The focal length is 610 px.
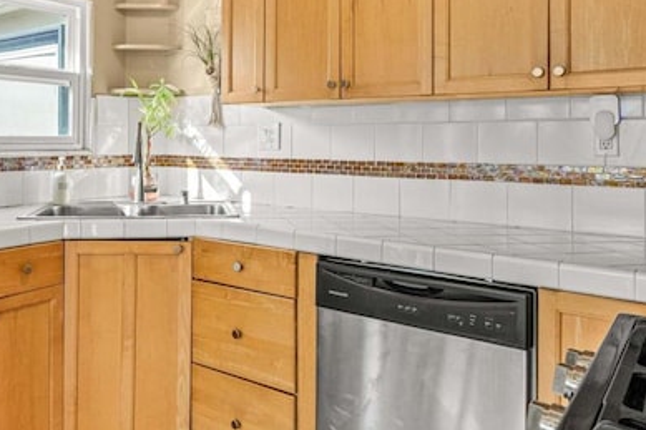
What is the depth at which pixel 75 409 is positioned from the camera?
2.22 m

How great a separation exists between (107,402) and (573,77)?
1.93m

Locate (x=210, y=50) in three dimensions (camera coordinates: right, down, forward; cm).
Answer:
(-56, -81, 294)

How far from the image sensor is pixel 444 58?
82.0 inches

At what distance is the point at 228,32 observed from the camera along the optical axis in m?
2.57

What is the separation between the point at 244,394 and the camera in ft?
7.22

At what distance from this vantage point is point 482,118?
2.32 meters

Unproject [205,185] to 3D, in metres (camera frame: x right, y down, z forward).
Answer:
(-0.60, -0.15, 3.07)

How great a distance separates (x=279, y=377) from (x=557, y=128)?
50.2 inches

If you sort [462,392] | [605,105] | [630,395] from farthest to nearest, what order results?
1. [605,105]
2. [462,392]
3. [630,395]

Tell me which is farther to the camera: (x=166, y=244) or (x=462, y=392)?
(x=166, y=244)

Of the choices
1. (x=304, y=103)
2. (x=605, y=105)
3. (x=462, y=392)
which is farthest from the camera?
(x=304, y=103)

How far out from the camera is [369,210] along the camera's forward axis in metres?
2.59

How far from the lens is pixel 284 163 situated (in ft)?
9.21

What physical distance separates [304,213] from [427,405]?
3.18ft

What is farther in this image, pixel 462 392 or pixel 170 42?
pixel 170 42

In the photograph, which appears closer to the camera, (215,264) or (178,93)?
(215,264)

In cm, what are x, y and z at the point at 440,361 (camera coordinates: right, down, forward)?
(32, 40, 178)

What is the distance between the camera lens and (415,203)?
248 centimetres

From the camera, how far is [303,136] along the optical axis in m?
2.75

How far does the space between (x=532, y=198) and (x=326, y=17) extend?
1.00 metres

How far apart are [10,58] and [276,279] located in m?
1.67

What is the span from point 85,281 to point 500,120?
1621 mm
